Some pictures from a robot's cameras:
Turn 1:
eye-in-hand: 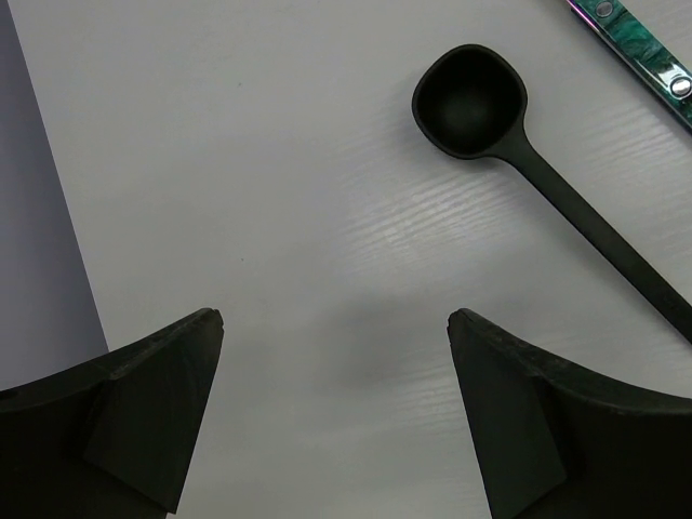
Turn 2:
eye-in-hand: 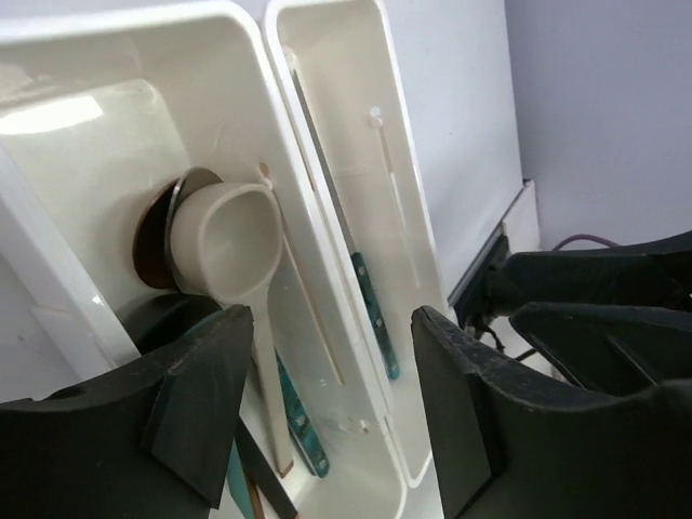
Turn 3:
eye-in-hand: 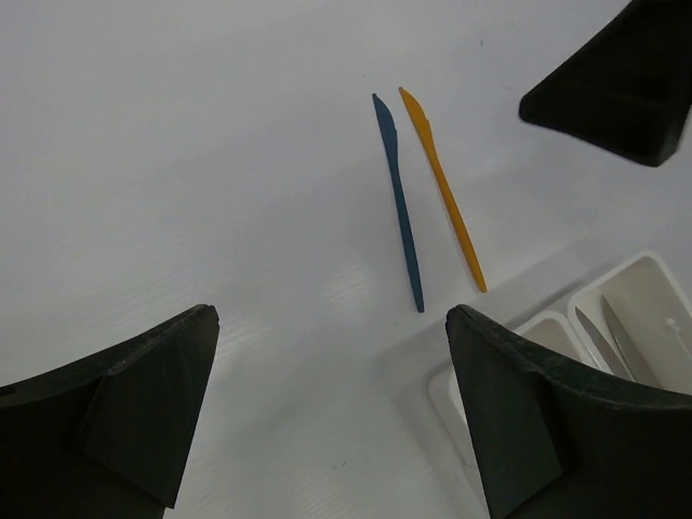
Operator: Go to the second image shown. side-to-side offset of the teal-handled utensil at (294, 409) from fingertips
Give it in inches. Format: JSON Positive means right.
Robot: {"right_in": -1.0}
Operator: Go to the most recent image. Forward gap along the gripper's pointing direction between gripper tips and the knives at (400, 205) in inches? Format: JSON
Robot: {"result_in": 6.6}
